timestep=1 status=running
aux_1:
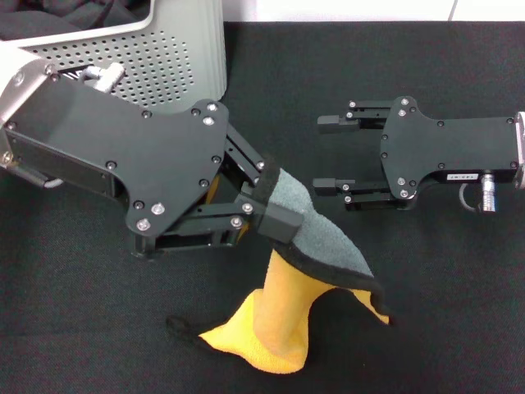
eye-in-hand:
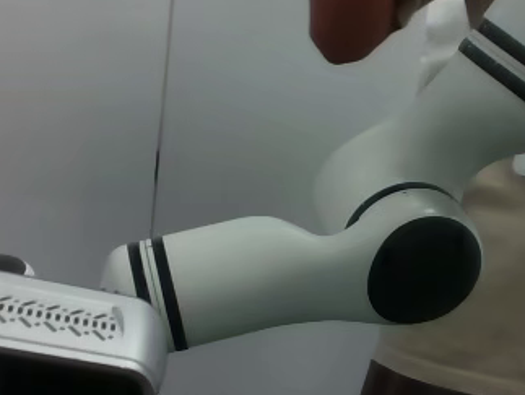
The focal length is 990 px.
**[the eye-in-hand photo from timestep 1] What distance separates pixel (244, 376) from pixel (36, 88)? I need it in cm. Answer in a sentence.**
The direct distance between pixel (244, 376) and pixel (36, 88) works out to 48 centimeters.

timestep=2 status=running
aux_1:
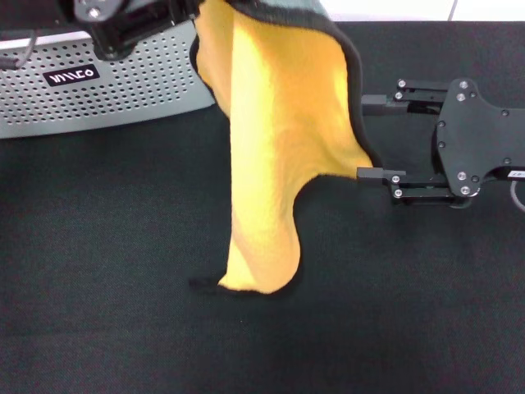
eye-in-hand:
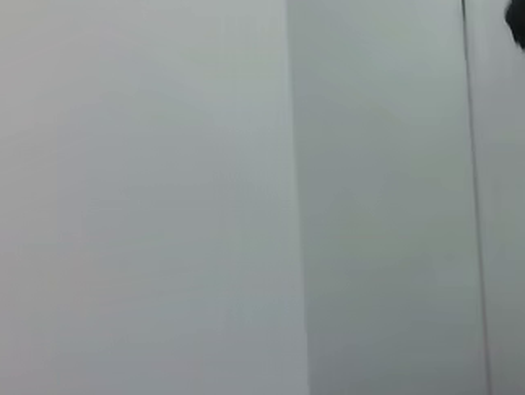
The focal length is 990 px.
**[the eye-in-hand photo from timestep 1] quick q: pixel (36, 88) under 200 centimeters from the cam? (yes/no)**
yes

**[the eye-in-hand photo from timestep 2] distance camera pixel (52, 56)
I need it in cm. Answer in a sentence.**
The camera sees pixel (52, 56) at a depth of 80 centimeters.

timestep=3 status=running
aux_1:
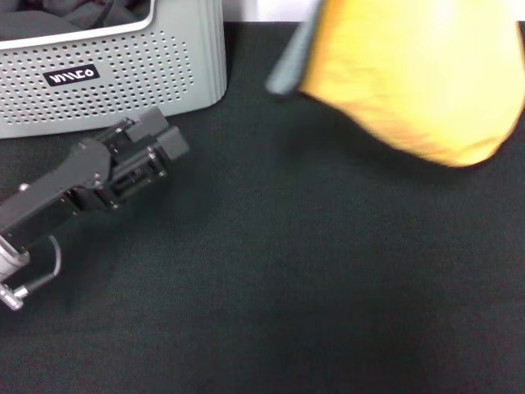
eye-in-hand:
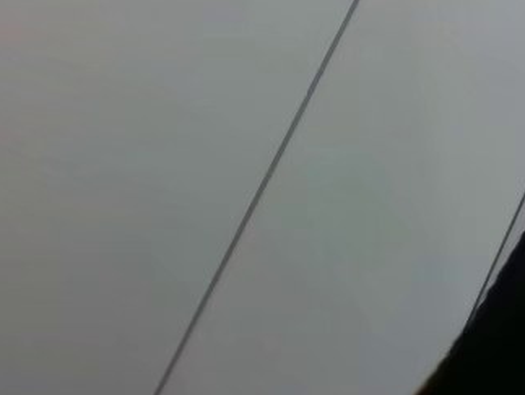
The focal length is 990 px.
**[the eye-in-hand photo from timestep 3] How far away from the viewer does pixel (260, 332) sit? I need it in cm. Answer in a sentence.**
The distance between the lens and pixel (260, 332) is 68 centimeters.

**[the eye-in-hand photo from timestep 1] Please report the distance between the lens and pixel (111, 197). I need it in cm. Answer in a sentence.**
Pixel (111, 197) has a depth from the camera of 123 centimeters.

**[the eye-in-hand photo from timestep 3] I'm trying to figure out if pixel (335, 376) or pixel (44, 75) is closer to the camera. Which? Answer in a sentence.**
Looking at pixel (335, 376) and pixel (44, 75), the camera sits closer to pixel (44, 75).

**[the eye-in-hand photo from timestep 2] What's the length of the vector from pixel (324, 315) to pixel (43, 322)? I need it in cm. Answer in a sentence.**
A string stretched from pixel (324, 315) to pixel (43, 322) would measure 54 centimeters.

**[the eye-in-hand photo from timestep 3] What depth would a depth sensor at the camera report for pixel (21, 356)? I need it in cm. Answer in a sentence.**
Relative to the camera, pixel (21, 356) sits at a depth of 55 centimeters.

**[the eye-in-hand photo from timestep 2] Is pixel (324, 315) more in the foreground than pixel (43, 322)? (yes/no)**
no

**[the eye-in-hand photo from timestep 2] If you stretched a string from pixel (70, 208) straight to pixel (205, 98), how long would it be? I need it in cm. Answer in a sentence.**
A straight line from pixel (70, 208) to pixel (205, 98) would be 14 centimeters long.

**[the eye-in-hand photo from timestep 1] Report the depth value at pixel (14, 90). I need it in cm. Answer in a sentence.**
The depth of pixel (14, 90) is 117 centimeters.

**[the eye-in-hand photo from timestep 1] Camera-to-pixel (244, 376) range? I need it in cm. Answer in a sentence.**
The z-distance from the camera to pixel (244, 376) is 135 centimeters.

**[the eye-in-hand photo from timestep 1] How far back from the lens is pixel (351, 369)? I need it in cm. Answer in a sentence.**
Pixel (351, 369) has a depth from the camera of 139 centimeters.

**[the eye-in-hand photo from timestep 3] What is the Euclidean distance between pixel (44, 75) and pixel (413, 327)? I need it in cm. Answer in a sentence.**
The Euclidean distance from pixel (44, 75) to pixel (413, 327) measures 42 centimeters.

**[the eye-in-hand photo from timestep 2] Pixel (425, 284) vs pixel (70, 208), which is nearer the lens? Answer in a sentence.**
The nearer to the camera, of pixel (425, 284) and pixel (70, 208), is pixel (70, 208).

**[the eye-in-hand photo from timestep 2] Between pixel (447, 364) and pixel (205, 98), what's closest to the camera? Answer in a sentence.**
Of pixel (447, 364) and pixel (205, 98), the lower depth value goes to pixel (205, 98).

